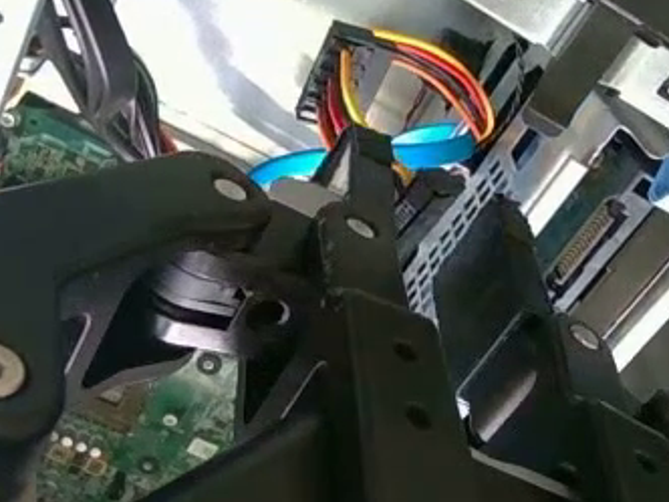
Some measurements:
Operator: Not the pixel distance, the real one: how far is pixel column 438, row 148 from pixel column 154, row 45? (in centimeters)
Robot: 14.7
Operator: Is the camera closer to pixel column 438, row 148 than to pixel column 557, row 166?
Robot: No.
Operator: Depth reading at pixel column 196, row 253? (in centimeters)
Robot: 10.5
